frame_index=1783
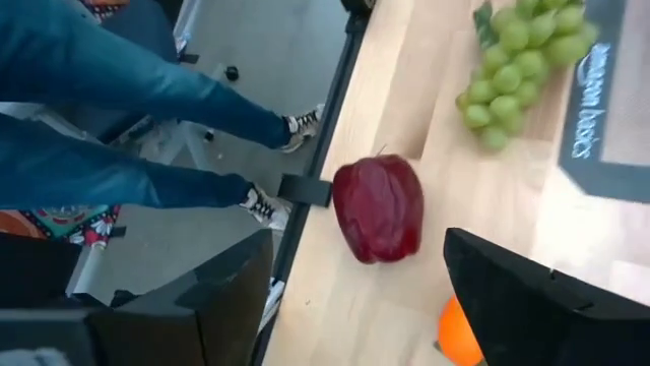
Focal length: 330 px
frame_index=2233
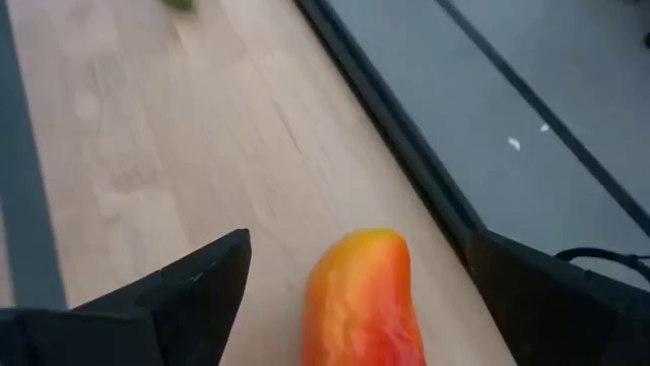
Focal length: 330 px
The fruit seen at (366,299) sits 2.3 inches from the gripper's fingertips.
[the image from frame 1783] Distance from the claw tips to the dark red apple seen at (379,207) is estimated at 5.0 inches.
